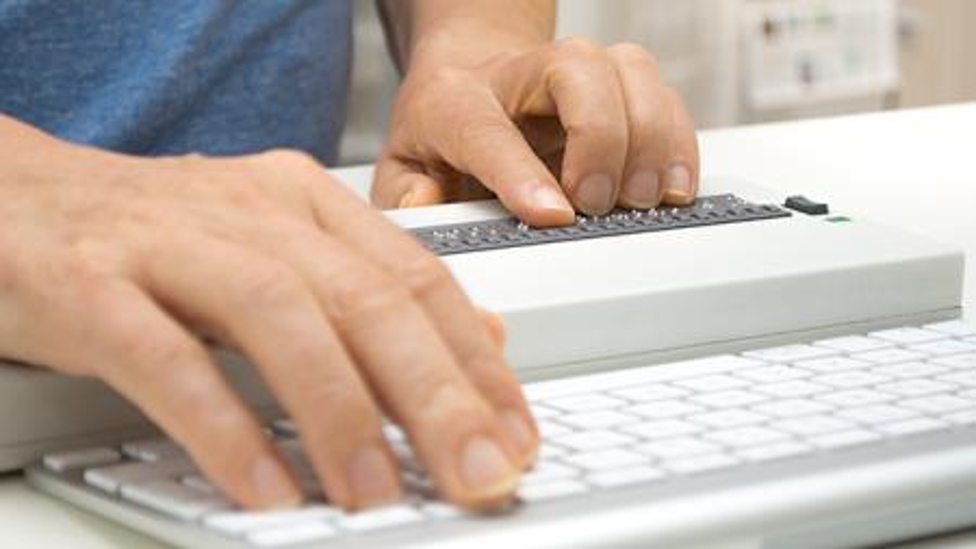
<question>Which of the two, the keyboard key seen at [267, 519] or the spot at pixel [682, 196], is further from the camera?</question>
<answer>the spot at pixel [682, 196]</answer>
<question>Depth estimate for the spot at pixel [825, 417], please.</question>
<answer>611 mm</answer>
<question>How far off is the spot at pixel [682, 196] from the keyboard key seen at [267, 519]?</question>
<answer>256 mm</answer>
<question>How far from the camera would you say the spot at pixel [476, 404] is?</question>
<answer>572 mm</answer>
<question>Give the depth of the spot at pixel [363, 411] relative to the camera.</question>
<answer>571 mm</answer>
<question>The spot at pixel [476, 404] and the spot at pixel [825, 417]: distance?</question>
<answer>85 mm</answer>
